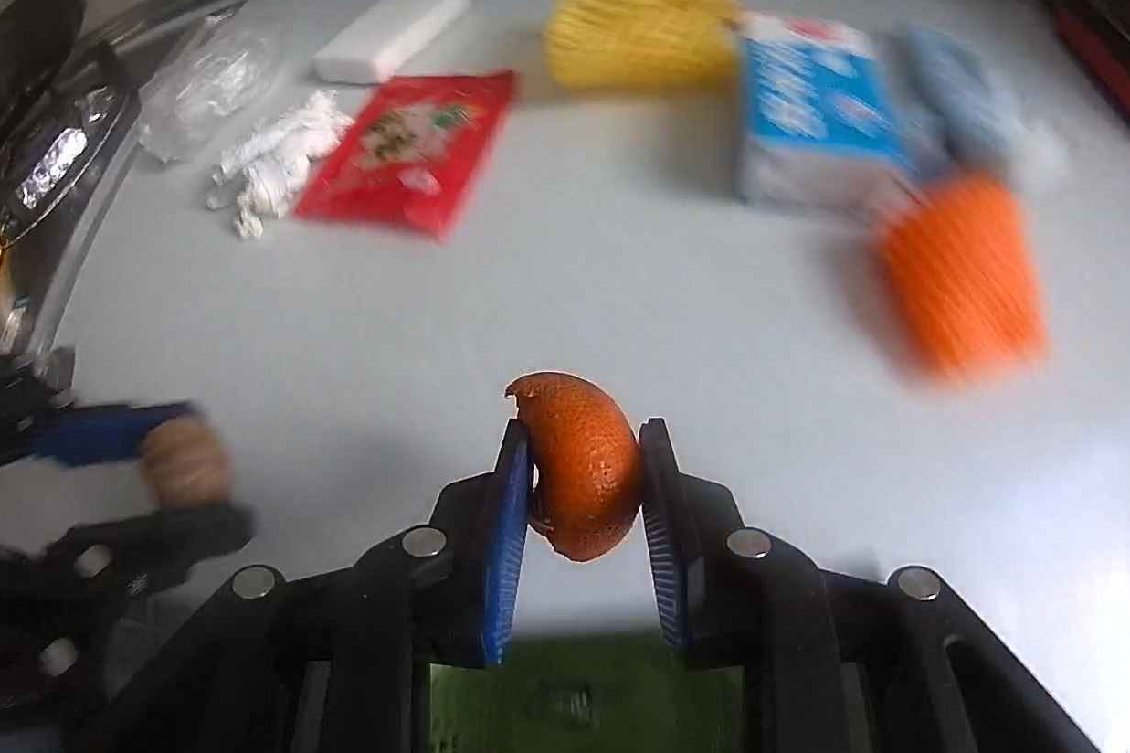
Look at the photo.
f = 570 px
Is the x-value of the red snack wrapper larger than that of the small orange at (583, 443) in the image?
no
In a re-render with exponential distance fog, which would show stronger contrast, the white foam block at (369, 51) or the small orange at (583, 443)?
the small orange
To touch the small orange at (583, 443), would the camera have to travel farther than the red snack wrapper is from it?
no
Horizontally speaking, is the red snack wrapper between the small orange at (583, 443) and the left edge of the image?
yes
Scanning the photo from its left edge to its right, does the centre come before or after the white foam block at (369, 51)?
after
